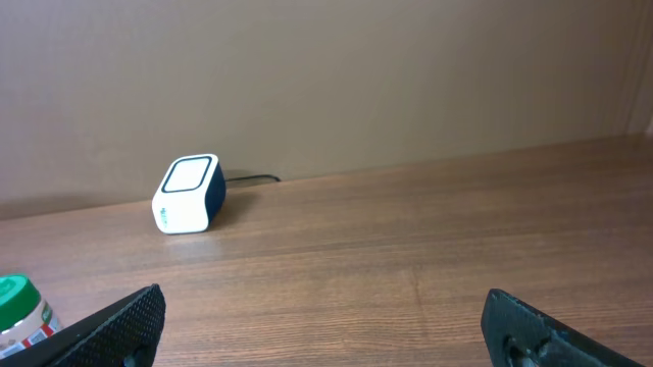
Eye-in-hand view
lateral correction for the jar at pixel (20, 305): left
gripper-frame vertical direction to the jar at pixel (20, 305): down
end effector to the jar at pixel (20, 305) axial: 15.5 cm
